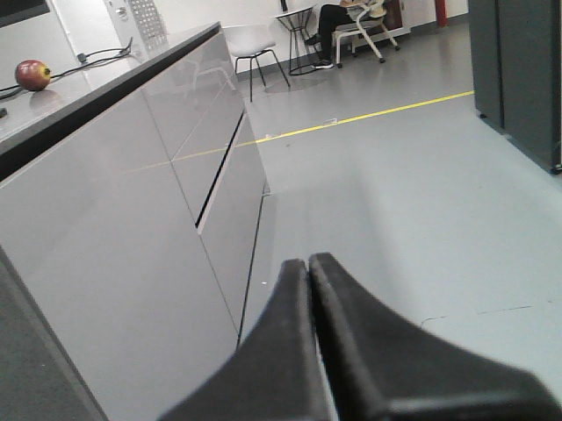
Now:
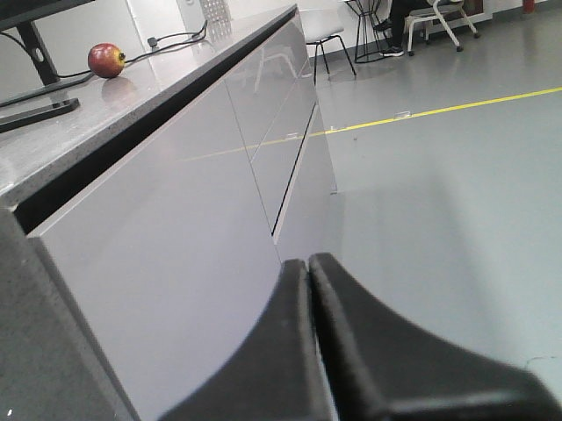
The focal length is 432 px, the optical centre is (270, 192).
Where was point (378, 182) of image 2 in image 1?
[306, 183]
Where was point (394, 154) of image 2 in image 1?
[322, 157]
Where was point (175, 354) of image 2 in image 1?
[98, 314]
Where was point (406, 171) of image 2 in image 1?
[331, 172]
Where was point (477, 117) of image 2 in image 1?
[394, 122]
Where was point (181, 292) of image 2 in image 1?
[102, 265]
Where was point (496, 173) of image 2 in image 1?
[407, 169]
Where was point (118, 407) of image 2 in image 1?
[47, 348]
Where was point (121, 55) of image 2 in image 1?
[46, 70]
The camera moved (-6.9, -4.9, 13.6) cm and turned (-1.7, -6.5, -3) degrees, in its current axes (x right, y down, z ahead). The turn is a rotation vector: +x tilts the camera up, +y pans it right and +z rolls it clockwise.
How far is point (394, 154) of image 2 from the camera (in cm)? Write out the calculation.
Match in image 1: (322, 157)
Lens distortion: small
Without the rotation = (322, 157) rotated by (1.7, 6.5, 3) degrees = (375, 147)
Shift in x = 375 - 394 = -19 px
Pixels from centre = 375 - 270 = 105 px
Depth = (focal length * move right - pixels from centre * move ahead) / shift = (432 * (-6.9) - 105 * 13.6) / (-19) = (-2980.8 - 1428) / (-19) = -4408.8 / (-19) = 232.0 cm
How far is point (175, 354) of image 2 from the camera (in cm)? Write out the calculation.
Match in image 1: (98, 314)
Lens distortion: small
Without the rotation = (98, 314) rotated by (1.7, 6.5, 3) degrees = (148, 288)
Shift in y = 288 - 354 = -66 px
Pixels from centre = 288 - 192 = 96 px
Depth = (focal length * move down - pixels from centre * move ahead) / shift = (432 * (-4.9) - 96 * 13.6) / (-66) = (-2116.8 - 1305.6) / (-66) = -3422.4 / (-66) = 51.9 cm
